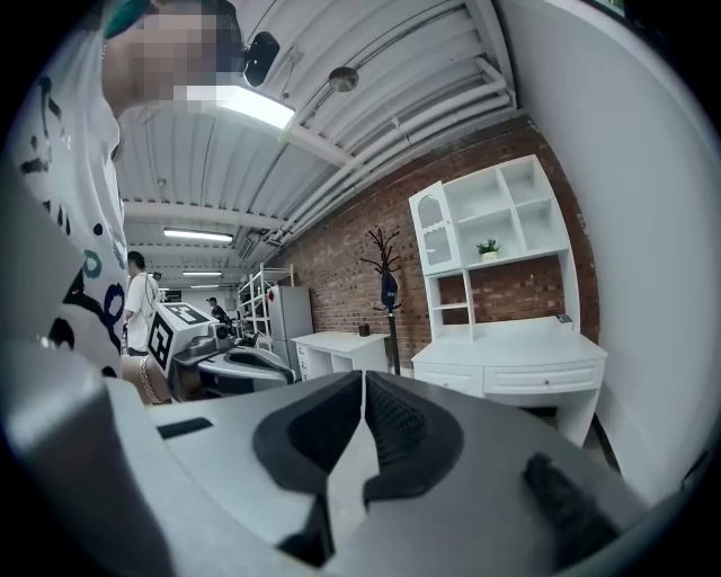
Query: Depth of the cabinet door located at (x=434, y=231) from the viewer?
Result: 117.2 cm
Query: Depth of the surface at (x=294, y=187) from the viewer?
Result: 230.1 cm
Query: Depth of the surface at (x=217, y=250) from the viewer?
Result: 366.8 cm
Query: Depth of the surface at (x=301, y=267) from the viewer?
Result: 314.6 cm
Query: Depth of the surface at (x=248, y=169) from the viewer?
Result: 170.9 cm
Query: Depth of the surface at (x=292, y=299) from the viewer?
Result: 258.3 cm
